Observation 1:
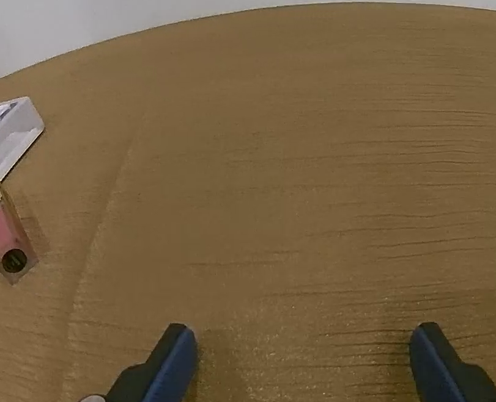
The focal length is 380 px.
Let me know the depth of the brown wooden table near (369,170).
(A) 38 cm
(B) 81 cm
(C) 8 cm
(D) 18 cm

D

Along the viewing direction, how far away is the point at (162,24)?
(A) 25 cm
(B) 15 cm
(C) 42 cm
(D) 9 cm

C

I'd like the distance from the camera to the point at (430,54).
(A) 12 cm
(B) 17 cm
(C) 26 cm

C

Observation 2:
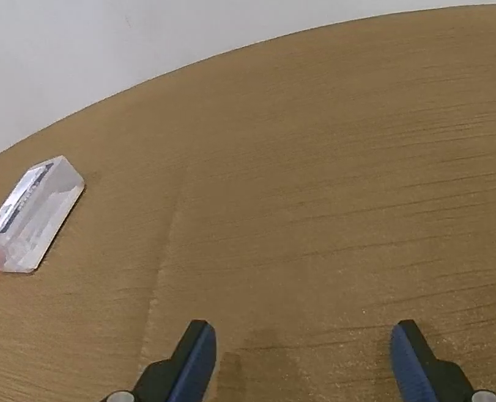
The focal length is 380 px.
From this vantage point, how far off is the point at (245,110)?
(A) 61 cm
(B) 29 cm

B

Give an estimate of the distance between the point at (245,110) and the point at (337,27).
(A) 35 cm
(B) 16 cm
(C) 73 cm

B

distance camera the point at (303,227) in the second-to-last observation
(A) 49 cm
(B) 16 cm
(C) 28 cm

B

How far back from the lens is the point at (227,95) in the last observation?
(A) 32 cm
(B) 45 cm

A

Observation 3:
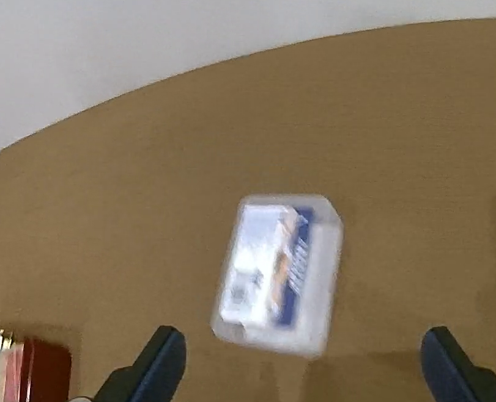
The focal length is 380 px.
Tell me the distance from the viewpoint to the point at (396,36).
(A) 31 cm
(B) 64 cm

A

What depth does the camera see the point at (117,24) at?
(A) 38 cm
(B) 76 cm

A

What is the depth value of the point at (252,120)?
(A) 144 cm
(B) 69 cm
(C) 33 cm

C

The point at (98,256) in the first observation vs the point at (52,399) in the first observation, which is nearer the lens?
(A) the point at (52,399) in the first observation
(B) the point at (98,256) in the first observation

A

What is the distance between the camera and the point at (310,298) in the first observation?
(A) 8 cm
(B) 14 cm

B

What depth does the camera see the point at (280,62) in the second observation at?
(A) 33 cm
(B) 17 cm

A

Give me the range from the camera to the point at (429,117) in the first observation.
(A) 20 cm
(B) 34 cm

A

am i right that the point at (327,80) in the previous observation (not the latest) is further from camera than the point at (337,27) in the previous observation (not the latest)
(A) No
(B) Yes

A

